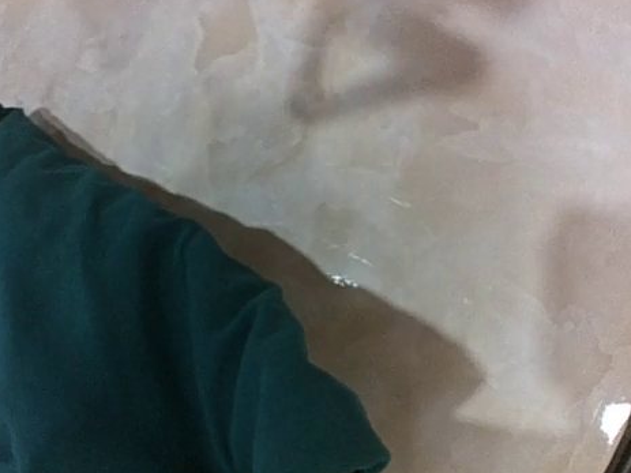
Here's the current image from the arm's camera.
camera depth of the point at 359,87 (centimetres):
16.2
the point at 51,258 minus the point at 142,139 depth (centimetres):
-3.7
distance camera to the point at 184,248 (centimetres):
15.1
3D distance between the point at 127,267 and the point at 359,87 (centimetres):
10.3
